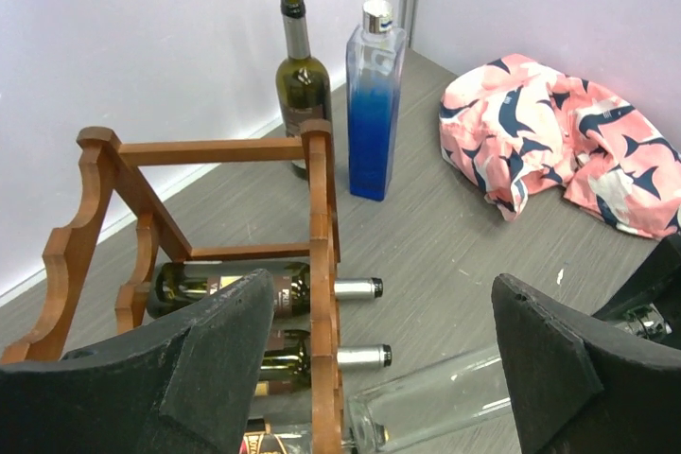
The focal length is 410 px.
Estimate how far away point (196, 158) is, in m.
0.41
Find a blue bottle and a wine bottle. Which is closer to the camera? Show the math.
Blue bottle: at (377, 42), depth: about 45.3 cm
Wine bottle: at (303, 76), depth: about 53.4 cm
Depths: 45.3 < 53.4
Closer: blue bottle
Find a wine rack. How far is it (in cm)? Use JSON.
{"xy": [113, 160], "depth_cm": 38.9}
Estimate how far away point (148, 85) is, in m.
0.56
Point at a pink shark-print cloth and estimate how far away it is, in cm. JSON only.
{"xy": [542, 131], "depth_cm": 63.8}
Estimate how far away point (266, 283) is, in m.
0.14
